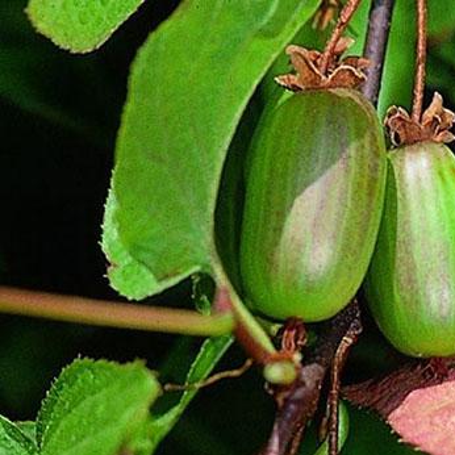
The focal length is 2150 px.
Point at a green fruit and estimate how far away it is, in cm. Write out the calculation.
Pixel: (312, 205)
Endpoints: (291, 316), (333, 90)
Span in the image = √((333 − 291)² + (316 − 90)²) = 230 px
Real span ≈ 2.4 cm
Distance from the camera = focal length × real span / span in the image = 2150 × 2.4 / 230 = 22.4 cm
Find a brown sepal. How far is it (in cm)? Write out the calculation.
Pixel: (333, 70)
Endpoints: (275, 78), (368, 65)
Span in the image = √((368 − 275)² + (78 − 65)²) = 94 px
Real span ≈ 1.0 cm
Distance from the camera = focal length × real span / span in the image = 2150 × 1.0 / 94 = 22.9 cm
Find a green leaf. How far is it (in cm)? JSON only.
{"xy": [184, 400], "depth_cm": 26.1}
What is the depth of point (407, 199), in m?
0.236
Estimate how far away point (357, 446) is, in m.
0.294
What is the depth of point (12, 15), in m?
0.293
